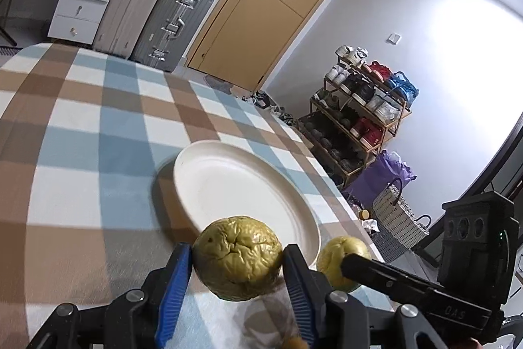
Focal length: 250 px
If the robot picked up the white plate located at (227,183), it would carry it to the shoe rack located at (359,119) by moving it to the right in the frame.
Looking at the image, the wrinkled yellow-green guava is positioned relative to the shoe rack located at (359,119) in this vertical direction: down.
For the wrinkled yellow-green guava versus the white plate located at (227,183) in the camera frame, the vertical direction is down.
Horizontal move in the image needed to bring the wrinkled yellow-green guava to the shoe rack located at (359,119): right.
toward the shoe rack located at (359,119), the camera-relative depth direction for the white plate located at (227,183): farther
